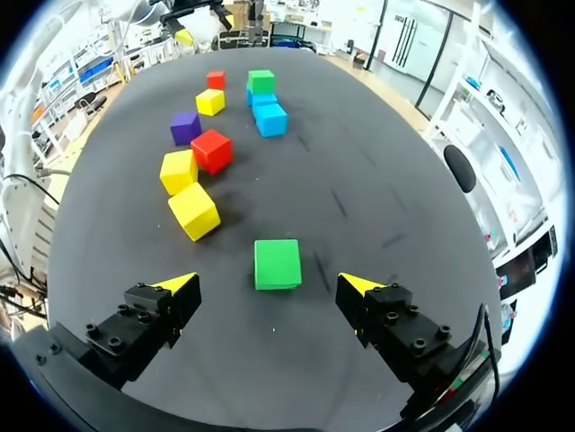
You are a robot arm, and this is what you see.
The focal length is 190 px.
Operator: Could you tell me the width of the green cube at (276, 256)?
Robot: It measures about 1.1 inches.
